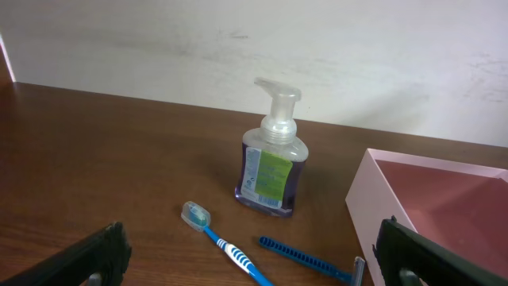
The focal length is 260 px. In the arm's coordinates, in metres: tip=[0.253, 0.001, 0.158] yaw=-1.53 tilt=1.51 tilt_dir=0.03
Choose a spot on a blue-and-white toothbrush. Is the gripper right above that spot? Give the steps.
Blue-and-white toothbrush: at (194, 214)
Where the gripper would land: below the image
Error right in the image ≈ -0.050 m
Error up in the image ≈ 0.155 m
Image right, in the arm's axes = (cos(yaw), sin(yaw)) = (cos(-1.53), sin(-1.53)) = (0.041, -0.999)
Image up, in the arm's axes = (-sin(yaw), cos(yaw)) = (0.999, 0.041)
Move = error right × image right + error up × image up = -0.050 × (0.041, -0.999) + 0.155 × (0.999, 0.041) = (0.153, 0.056) m
Goal = tip + move = (0.253, 0.001) + (0.153, 0.056) = (0.406, 0.057) m
Distance to move = √(0.153² + 0.056²) = 0.163 m
Lined up (within 0.02 m)? 0.163 ≥ 0.02, so no
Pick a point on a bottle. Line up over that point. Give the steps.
Bottle: at (275, 152)
Where the gripper would land: below the image
Error right in the image ≈ 0.033 m
Error up in the image ≈ 0.183 m
Image right, in the arm's axes = (cos(yaw), sin(yaw)) = (cos(-1.53), sin(-1.53)) = (0.041, -0.999)
Image up, in the arm's axes = (-sin(yaw), cos(yaw)) = (0.999, 0.041)
Move = error right × image right + error up × image up = 0.033 × (0.041, -0.999) + 0.183 × (0.999, 0.041) = (0.184, -0.025) m
Goal = tip + move = (0.253, 0.001) + (0.184, -0.025) = (0.437, -0.024) m
Distance to move = √(0.184² + (-0.025)²) = 0.186 m
Lined up before the move (within 0.02 m)? 0.186 ≥ 0.02, so no
